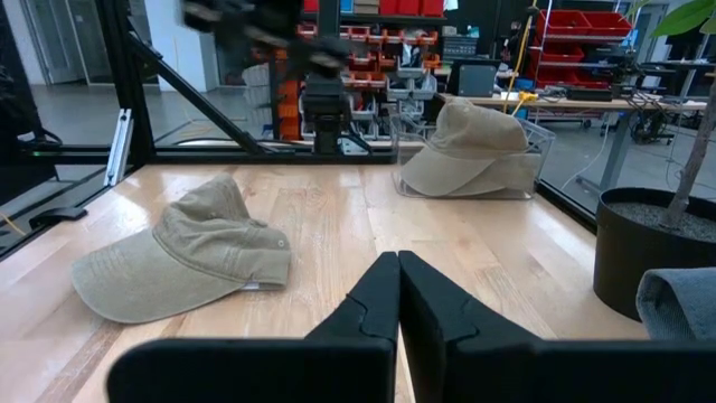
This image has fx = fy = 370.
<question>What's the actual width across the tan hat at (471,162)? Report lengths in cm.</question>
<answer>18.1 centimetres</answer>
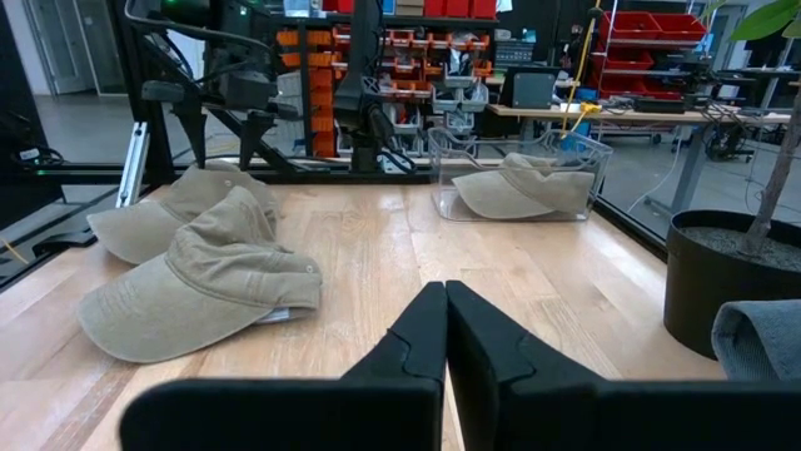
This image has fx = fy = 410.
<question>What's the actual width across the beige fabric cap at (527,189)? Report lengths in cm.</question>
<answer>8.7 centimetres</answer>
